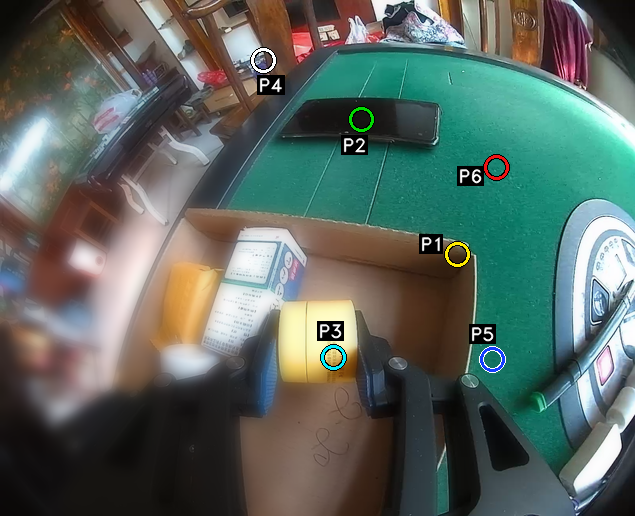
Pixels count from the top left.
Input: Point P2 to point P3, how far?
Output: 20.7 centimetres
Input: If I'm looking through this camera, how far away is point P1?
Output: 10.2 centimetres
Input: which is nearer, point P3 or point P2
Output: Point P3
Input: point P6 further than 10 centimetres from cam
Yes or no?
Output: Yes
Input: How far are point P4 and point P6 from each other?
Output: 222.9 centimetres
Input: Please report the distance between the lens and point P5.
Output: 10.2 centimetres
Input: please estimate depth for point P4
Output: 155.3 centimetres
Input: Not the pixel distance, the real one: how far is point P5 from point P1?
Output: 6.7 centimetres
